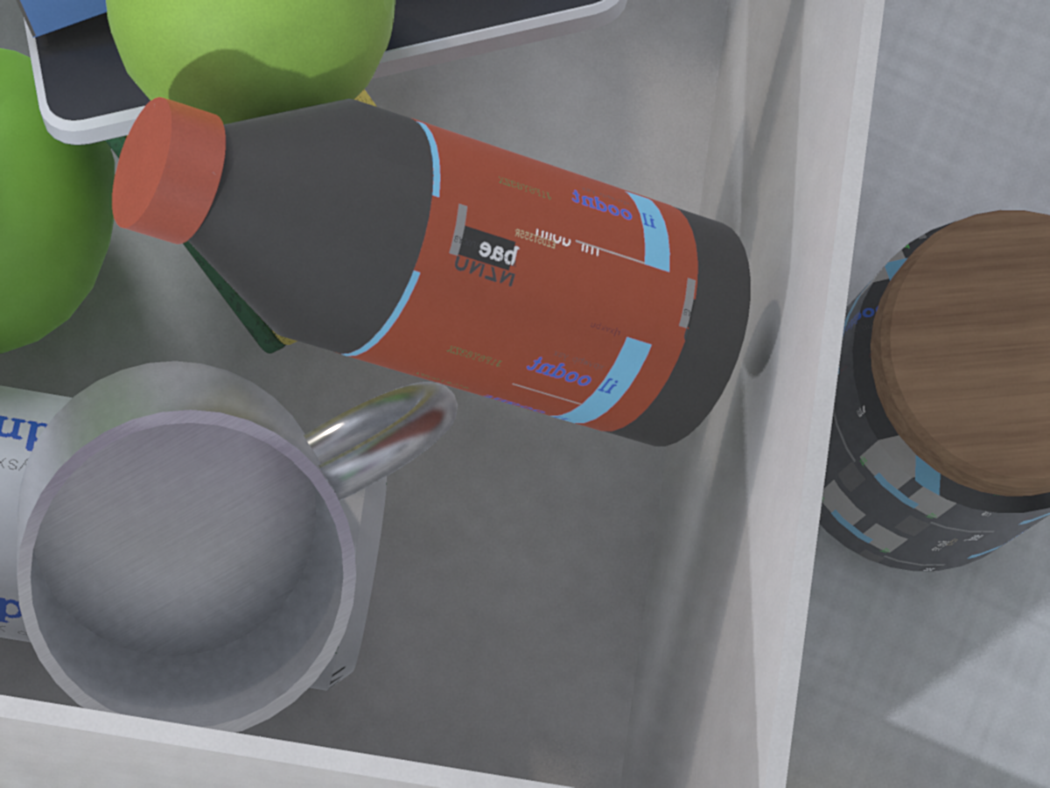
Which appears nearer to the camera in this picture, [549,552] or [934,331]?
[934,331]

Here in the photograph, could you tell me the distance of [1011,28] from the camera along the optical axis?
0.98 m

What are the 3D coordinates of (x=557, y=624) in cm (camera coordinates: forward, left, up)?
(91.6, -0.9, -6.4)

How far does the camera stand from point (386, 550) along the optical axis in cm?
91.5

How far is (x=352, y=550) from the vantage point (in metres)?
0.77

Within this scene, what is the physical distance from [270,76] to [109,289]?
0.20 m

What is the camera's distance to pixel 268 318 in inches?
28.94

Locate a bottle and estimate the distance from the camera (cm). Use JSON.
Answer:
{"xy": [451, 259], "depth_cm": 72.5}

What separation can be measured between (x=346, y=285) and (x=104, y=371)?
0.699ft

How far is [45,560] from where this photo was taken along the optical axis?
83.0cm

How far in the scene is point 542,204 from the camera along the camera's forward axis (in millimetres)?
740

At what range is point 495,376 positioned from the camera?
0.75m

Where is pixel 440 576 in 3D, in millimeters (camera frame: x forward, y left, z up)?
(915, 24, -51)

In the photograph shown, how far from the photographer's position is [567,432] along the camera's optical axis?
929 millimetres

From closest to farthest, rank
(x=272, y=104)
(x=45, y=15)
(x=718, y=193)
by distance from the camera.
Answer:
(x=272, y=104), (x=45, y=15), (x=718, y=193)

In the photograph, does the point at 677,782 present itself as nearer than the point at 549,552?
Yes

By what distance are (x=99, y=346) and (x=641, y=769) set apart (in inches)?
7.60

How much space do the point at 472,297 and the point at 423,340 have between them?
0.60 inches
